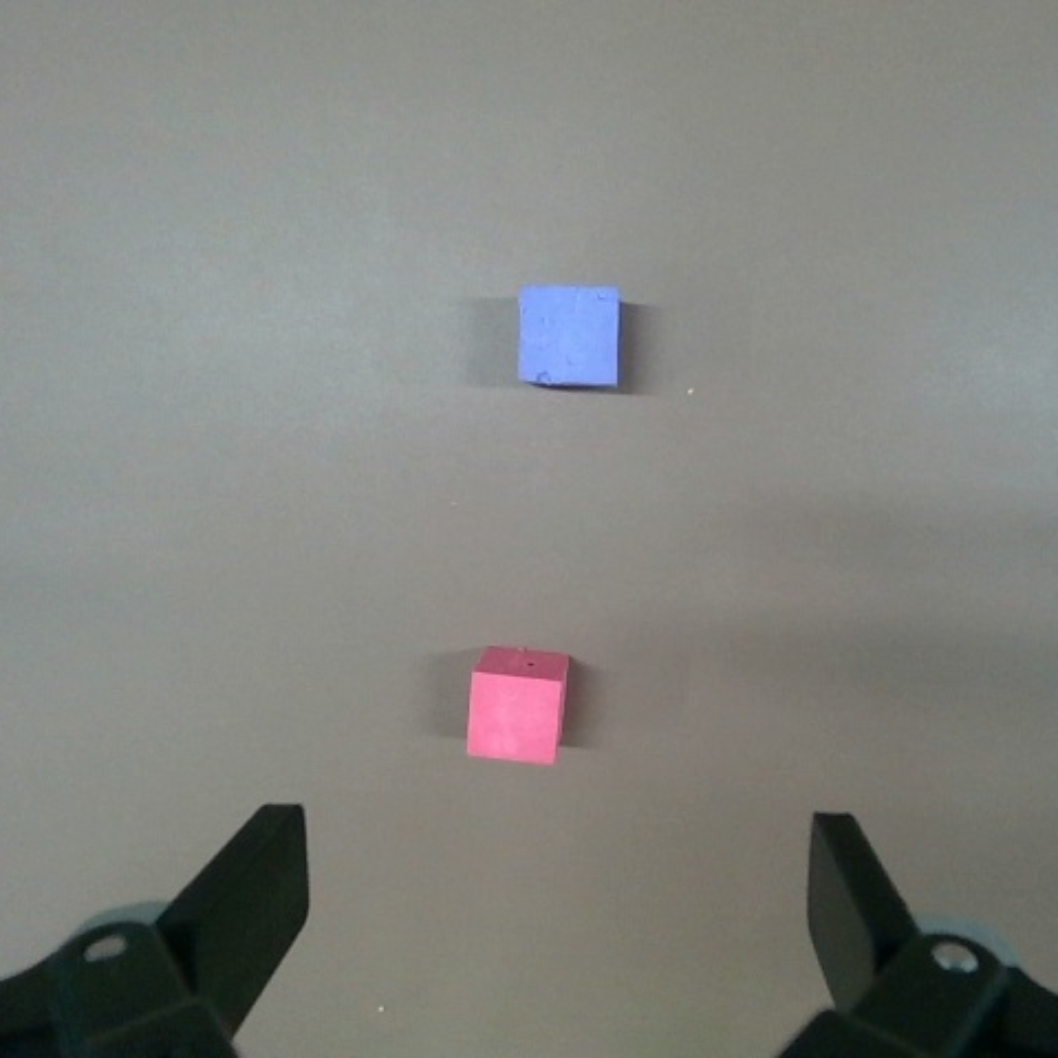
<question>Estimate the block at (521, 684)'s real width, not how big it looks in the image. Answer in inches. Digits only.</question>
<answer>2.4</answer>
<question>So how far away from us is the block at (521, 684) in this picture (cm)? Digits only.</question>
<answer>56.2</answer>
